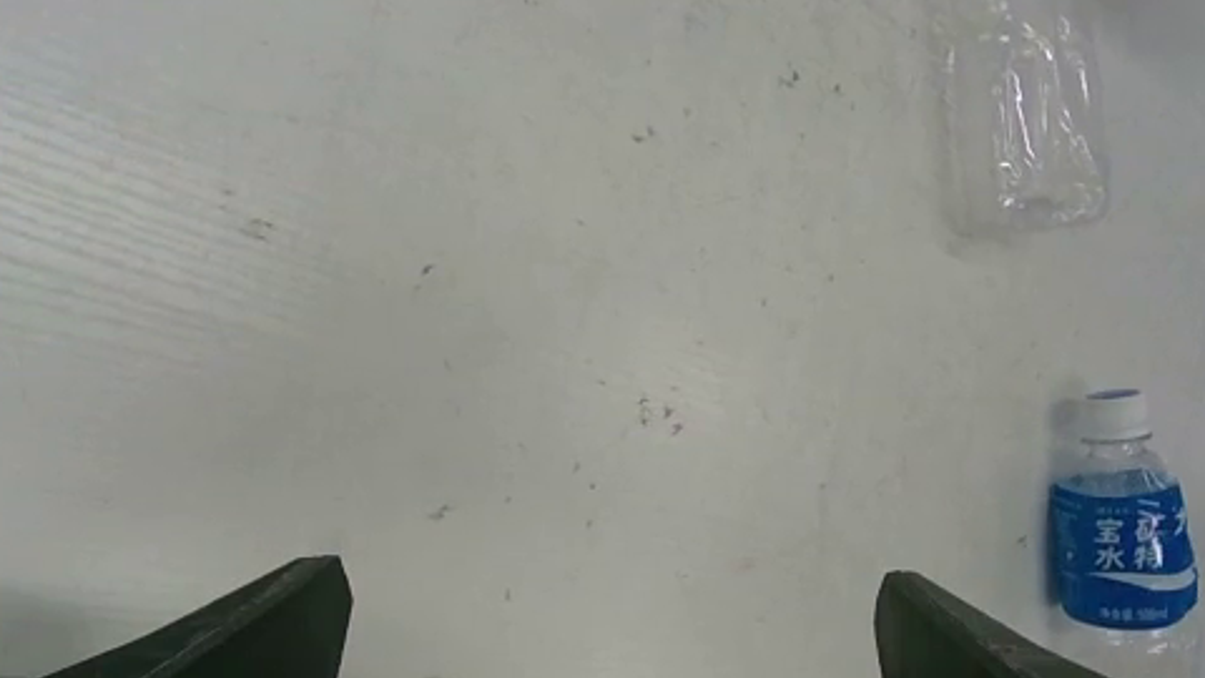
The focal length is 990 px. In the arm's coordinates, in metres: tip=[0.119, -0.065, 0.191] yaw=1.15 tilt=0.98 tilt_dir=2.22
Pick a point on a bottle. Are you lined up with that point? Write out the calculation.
Bottle: pixel (1123, 533)
Going straight down, the gripper lands at: (281, 486)
Offset right in the image ≈ 0.399 m
Offset up in the image ≈ -0.038 m
Image right, in the arm's axes = (cos(yaw), sin(yaw)) = (cos(1.15), sin(1.15)) = (0.408, 0.913)
Image up, in the arm's axes = (-sin(yaw), cos(yaw)) = (-0.913, 0.408)
Move = offset right · image right + offset up · image up = 0.399 · (0.408, 0.913) + (-0.038) · (-0.913, 0.408) = (0.197, 0.349) m
Target = tip + move = (0.119, -0.065) + (0.197, 0.349) = (0.316, 0.284) m
Length of the move = √(0.197² + 0.349²) = 0.401 m
Lined up (within 0.02 m)? 0.401 ≥ 0.02, so no
